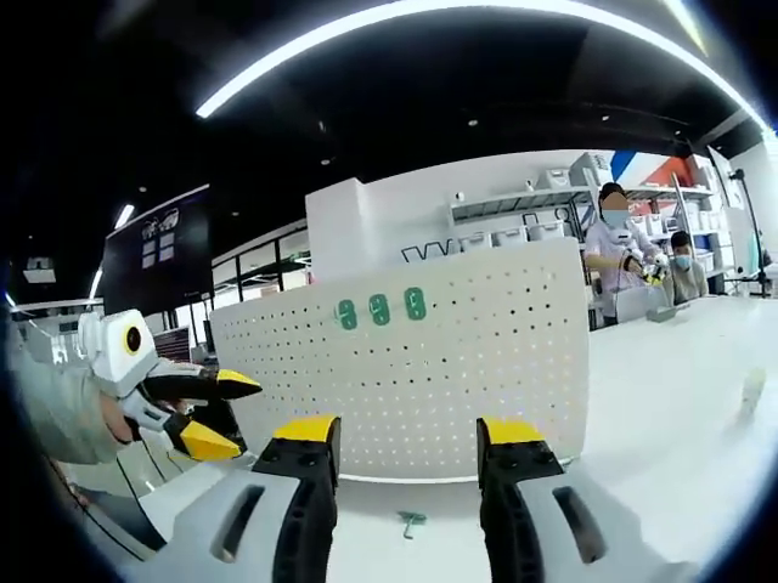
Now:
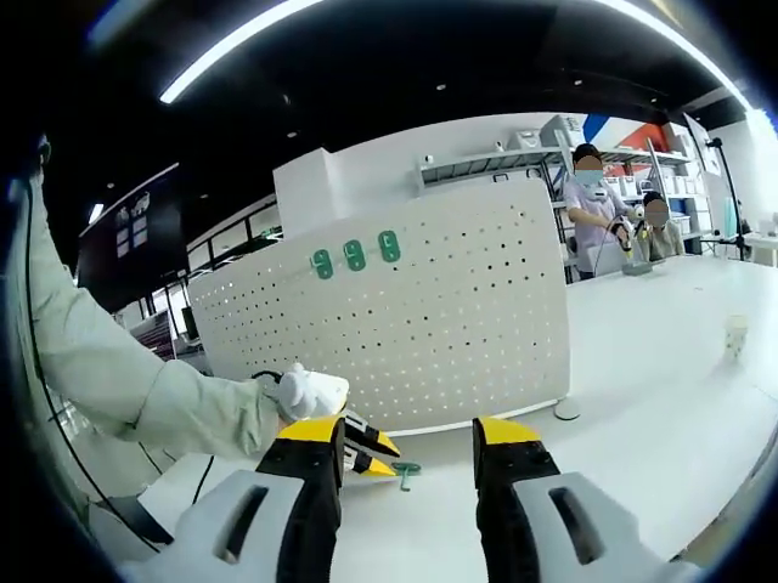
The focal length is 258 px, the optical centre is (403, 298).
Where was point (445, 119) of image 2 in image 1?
[476, 156]
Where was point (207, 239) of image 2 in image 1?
[234, 256]
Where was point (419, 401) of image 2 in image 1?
[433, 454]
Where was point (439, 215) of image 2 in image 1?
[467, 275]
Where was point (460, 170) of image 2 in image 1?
[489, 209]
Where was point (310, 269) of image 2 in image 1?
[334, 317]
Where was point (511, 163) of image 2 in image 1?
[540, 202]
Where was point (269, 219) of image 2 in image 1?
[298, 243]
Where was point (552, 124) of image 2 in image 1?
[581, 162]
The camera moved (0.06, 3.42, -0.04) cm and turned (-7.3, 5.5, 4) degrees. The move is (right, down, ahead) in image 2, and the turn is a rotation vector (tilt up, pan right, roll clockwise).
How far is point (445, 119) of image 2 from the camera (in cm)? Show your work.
Match in image 1: (476, 156)
Lens distortion: too large to triangulate
Estimated depth ≈ 253.3 cm
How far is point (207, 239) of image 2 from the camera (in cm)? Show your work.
Match in image 1: (234, 256)
Lens distortion: too large to triangulate
Estimated depth ≈ 376.1 cm
